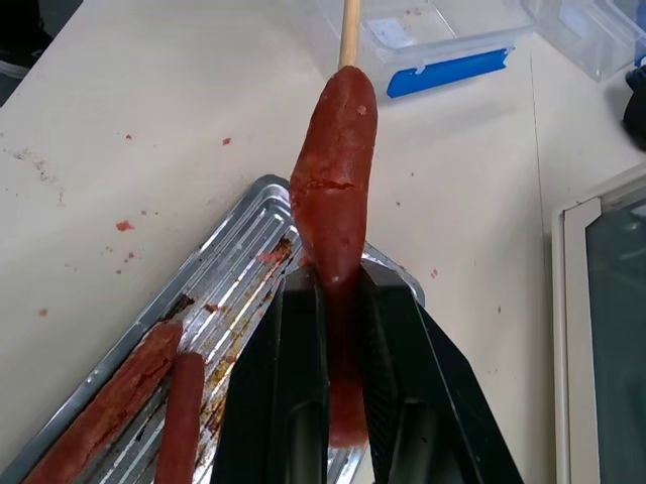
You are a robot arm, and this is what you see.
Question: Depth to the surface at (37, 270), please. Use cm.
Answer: Roughly 19.8 cm.

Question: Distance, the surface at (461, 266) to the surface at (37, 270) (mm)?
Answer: Roughly 267 mm.

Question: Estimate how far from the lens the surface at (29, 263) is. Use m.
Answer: Roughly 0.198 m.

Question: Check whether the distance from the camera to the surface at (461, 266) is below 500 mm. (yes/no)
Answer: Yes.

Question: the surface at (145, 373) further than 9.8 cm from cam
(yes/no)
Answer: Yes.

